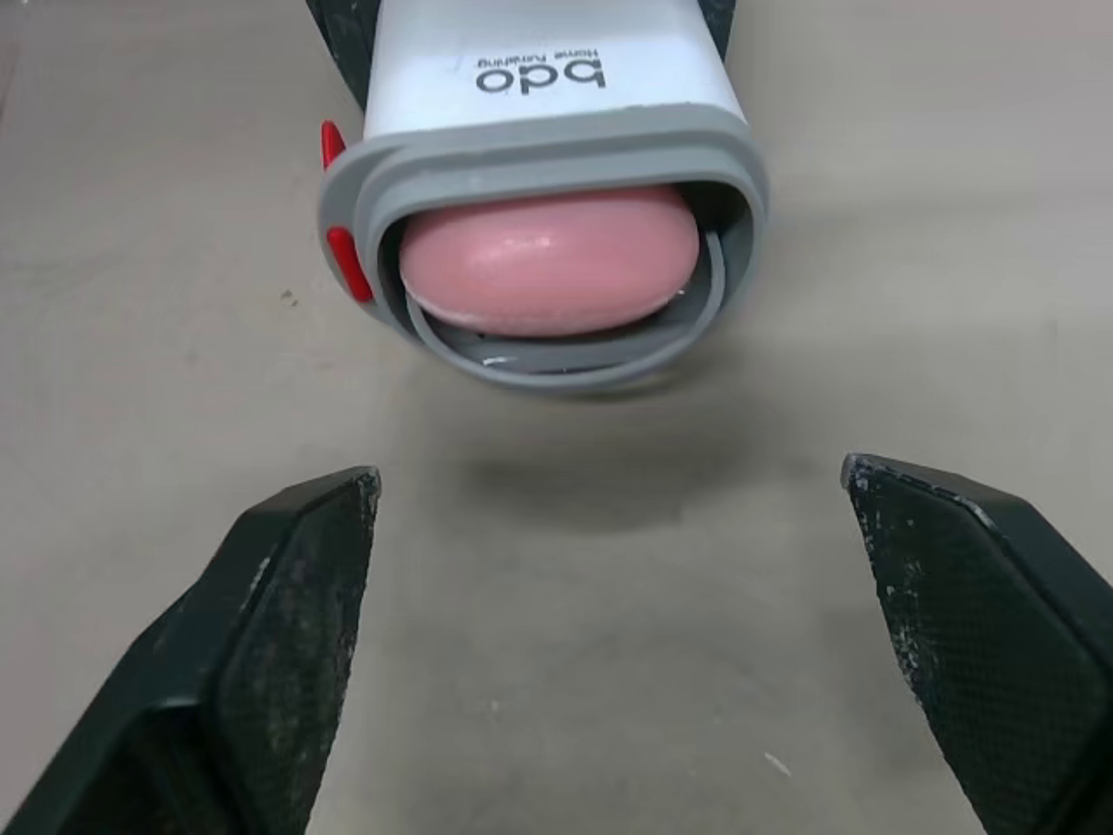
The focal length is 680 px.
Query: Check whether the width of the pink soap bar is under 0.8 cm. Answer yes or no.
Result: No.
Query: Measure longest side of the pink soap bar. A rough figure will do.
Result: 4 cm.
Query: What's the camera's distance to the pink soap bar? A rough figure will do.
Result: 10 cm.
